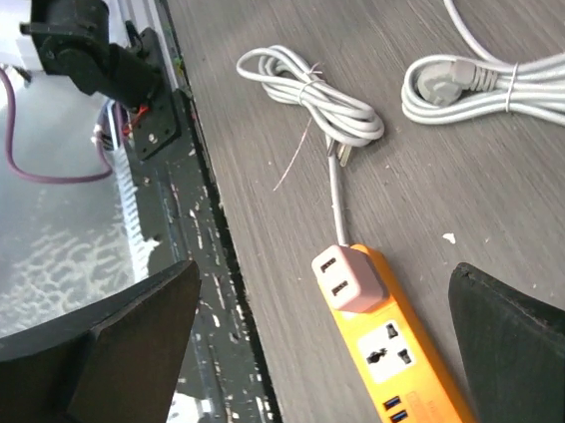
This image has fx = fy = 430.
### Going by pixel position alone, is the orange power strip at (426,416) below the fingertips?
Yes.

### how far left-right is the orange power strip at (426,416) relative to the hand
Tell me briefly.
Just about 6.6 cm right.

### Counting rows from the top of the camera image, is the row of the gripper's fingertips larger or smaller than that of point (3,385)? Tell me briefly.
The row number is smaller for the gripper's fingertips.

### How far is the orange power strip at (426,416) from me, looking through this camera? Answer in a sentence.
The orange power strip at (426,416) sits about 27.6 cm away.

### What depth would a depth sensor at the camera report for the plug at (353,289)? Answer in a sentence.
The depth is 27.2 cm.

